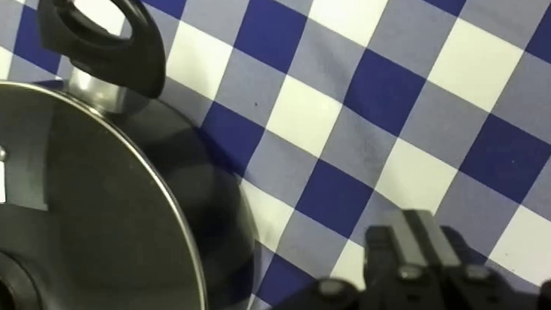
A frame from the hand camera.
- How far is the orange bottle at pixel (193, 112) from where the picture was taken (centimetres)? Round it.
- I don't see any orange bottle in this image.
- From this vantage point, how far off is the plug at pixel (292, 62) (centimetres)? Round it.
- I don't see the plug anywhere in the frame.
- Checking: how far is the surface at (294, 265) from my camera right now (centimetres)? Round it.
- About 41 cm.
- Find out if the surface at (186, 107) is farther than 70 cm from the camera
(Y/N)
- N.
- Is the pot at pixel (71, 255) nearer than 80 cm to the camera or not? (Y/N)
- Y.
